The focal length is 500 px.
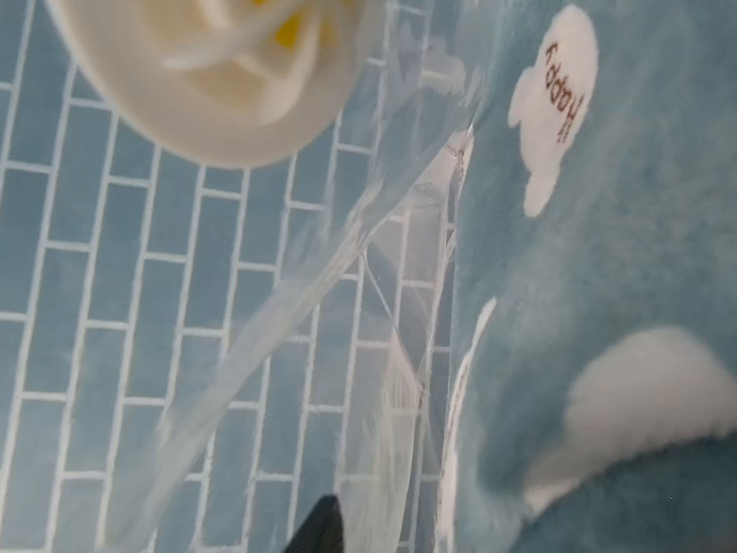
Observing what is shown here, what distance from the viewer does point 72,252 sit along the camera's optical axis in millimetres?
512

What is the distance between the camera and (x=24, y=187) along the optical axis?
50.5 cm

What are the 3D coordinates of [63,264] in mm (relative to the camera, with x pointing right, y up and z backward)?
(-273, 13, -511)

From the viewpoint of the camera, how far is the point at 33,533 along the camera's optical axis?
1.698ft

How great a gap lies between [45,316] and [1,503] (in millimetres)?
152

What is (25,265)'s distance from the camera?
508mm

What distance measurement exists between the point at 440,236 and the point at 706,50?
48.9 centimetres

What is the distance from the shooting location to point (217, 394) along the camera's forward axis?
0.53m

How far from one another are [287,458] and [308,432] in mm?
30

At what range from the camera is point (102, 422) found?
520 mm

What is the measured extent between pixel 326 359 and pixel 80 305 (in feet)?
0.75

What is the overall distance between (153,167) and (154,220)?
4.8 cm

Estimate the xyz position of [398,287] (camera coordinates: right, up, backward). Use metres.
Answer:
(0.036, -0.010, -0.547)

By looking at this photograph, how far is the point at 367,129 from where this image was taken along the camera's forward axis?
53.7cm

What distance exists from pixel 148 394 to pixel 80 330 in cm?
8.2

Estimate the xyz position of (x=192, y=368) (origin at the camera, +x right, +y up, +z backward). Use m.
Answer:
(-0.163, -0.080, -0.527)

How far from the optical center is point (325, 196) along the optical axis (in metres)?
0.54

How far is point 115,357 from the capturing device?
51.9 centimetres
